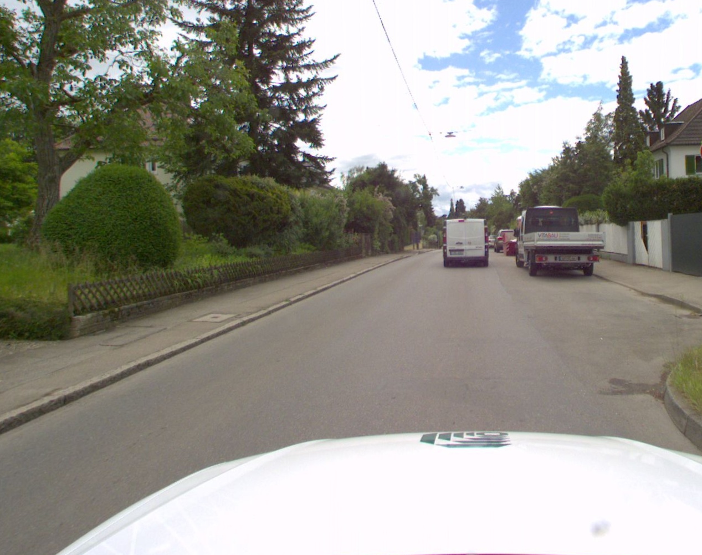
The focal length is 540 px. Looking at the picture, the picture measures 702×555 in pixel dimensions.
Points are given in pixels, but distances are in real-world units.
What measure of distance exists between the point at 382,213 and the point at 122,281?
87.3 feet

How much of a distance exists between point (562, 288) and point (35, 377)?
33.4 ft

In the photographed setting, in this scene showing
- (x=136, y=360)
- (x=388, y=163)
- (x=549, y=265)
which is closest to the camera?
(x=136, y=360)

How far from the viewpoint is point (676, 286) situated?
35.2 feet

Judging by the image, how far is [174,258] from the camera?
13.0m

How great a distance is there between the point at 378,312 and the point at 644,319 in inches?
177

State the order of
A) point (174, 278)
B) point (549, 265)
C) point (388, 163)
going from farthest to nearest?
point (388, 163)
point (549, 265)
point (174, 278)

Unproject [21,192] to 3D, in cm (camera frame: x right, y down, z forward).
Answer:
(-1578, -434, 3014)

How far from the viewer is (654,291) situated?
10.8 meters

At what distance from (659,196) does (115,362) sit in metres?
17.9

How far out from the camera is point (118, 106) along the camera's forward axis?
17317mm

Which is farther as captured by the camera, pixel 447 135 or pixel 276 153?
pixel 276 153

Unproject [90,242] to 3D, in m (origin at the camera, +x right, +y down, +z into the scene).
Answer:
(-4.85, -0.73, 11.57)

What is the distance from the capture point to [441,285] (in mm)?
13859

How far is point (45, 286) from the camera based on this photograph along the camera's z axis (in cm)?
978

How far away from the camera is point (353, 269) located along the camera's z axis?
823 inches

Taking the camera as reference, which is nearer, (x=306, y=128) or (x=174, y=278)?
(x=174, y=278)

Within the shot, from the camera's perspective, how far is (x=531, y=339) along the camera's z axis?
6888 mm

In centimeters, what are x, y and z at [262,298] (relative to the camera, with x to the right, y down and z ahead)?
(-179, 40, 1249)

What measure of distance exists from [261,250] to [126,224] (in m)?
5.81

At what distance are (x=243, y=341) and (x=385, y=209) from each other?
2932cm

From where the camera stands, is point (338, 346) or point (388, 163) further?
point (388, 163)

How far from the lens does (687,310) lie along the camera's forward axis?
8.64 m
